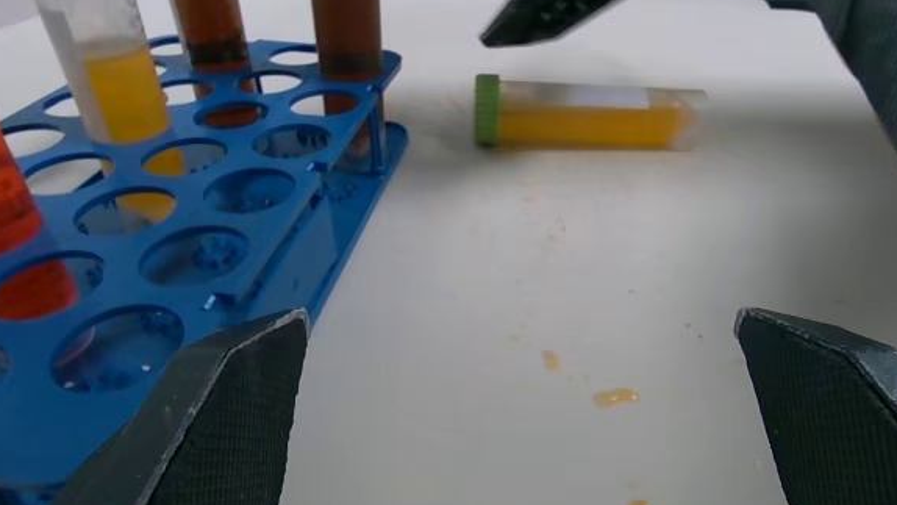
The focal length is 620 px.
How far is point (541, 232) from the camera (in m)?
0.26
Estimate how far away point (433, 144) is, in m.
0.32
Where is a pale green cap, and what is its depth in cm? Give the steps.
Location: (488, 83)
Endpoints: (486, 75), (486, 146)
Span in the image = 146 - 75 = 71 px
Physical span ≈ 3.5 cm
Depth = focal length × physical span / span in the image = 620 × 3.5 / 71 = 30.6 cm
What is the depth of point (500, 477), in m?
0.17
